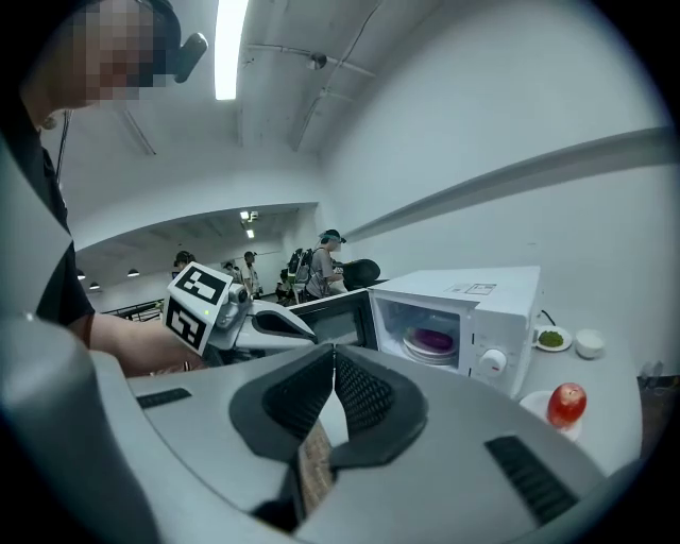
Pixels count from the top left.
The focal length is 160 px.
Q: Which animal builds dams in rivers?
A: The beaver
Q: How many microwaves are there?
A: There is one microwave.
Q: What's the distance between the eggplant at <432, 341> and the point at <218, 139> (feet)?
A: 11.6
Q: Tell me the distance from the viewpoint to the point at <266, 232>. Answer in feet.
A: 15.7
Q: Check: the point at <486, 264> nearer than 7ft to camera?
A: Yep.
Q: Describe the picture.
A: A wide fisheye view from a gripper shows a white kitchen appliance with its door open on a pale table, small dishes and a red item beside it, and several people in a white-walled room.
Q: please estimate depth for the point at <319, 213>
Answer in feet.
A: 9.0
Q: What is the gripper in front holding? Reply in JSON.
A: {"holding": "a knife-like object with a brown handle and a pale blade"}
